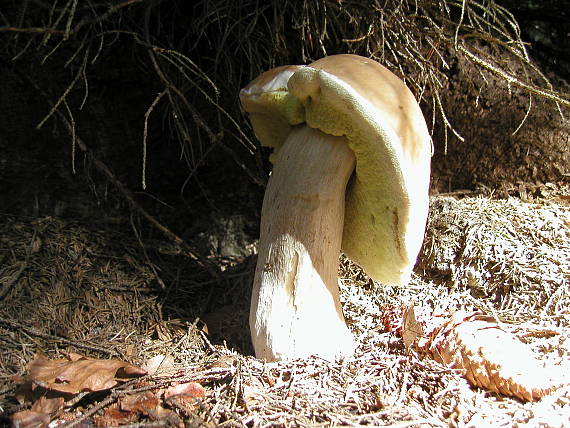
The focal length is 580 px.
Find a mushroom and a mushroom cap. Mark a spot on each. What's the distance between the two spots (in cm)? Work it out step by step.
Mushroom: pixel (333, 196), depth ≈ 40.1 cm
Mushroom cap: pixel (372, 145), depth ≈ 36.5 cm
Gap in the image plane ≈ 3.8 cm
Depth gap = 40.1 - 36.5 = 3.6 cm
Distance = sqrt(gap in the image plane^2 + depth gap^2) = sqrt(3.8^2 + 3.6^2) = 5.2 cm
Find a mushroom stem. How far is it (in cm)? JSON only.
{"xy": [302, 251], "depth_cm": 39.5}
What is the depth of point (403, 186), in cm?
36.3
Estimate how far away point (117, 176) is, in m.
0.515
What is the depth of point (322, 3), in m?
0.473
